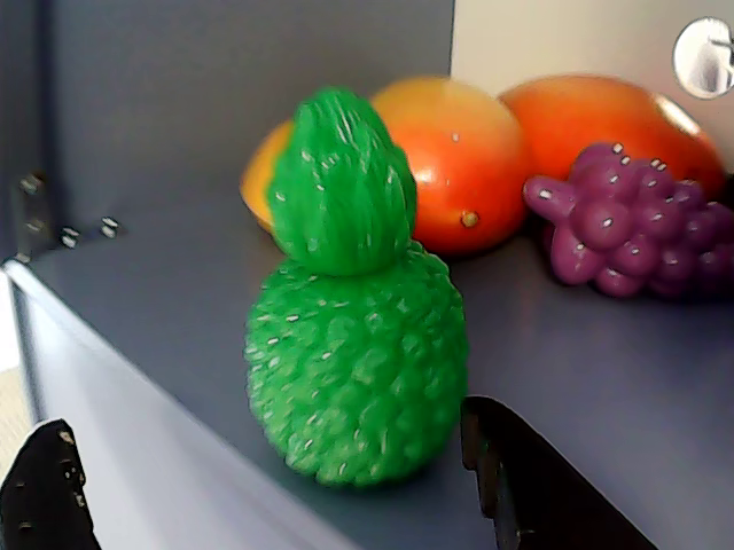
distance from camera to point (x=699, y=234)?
around 24.2 centimetres
